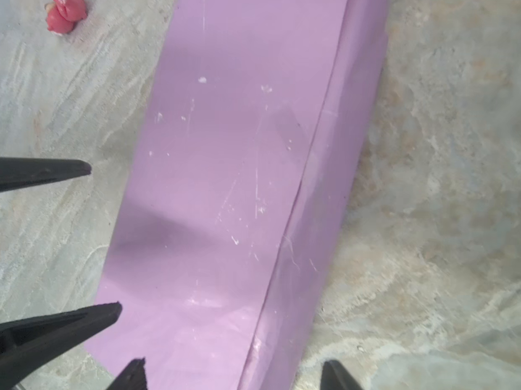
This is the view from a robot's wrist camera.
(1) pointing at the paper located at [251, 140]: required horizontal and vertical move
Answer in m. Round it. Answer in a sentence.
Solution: 0.01 m right and 0.05 m up should do it.
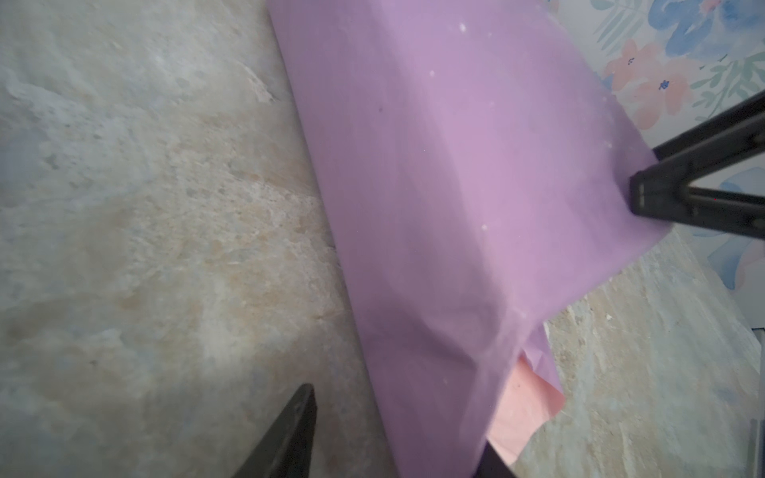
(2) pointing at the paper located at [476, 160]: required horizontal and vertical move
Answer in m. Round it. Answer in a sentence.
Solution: 0.03 m right and 0.08 m up should do it.
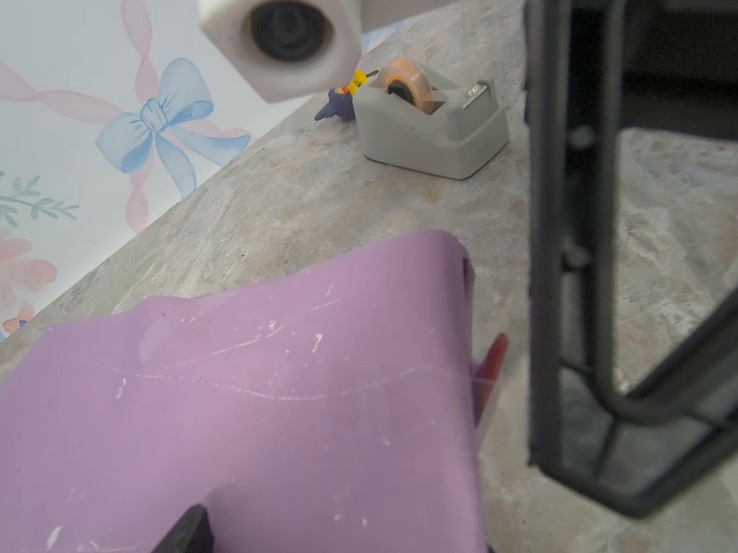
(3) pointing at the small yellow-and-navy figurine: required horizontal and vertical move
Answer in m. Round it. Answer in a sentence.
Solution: 0.02 m right and 0.09 m up should do it.
